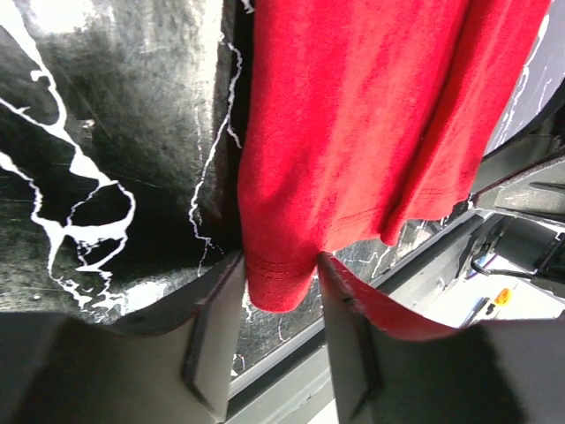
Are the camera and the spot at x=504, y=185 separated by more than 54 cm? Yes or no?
No
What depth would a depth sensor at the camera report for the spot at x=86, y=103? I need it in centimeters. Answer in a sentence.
From the lens, the spot at x=86, y=103 is about 8.5 cm away.
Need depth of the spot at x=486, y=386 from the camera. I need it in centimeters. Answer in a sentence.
The camera is separated from the spot at x=486, y=386 by 3.2 cm.
